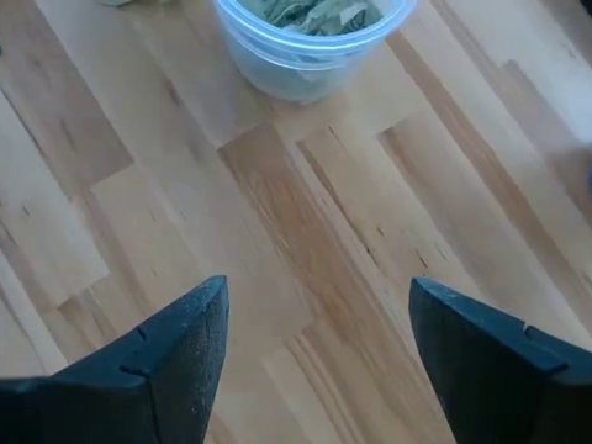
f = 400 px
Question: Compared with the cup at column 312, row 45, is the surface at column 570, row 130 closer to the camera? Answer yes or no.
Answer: no

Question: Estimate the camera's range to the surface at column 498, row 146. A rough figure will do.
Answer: 10 inches, roughly.

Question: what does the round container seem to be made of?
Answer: it looks like clear, slightly bluish plastic.

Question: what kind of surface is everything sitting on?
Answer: a light wood plank surface

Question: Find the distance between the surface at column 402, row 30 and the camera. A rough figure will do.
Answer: It's roughly 11 inches from the lens.

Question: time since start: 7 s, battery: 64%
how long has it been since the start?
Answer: 7 seconds

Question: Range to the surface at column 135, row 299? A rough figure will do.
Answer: 9 inches or so.

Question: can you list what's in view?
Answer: there's a round see-through container with crumpled green stuff in it, two dark gripper fingers, a bit of something greenish at the top left edge, and some partly cut-off dark and blue bits at the right edge.

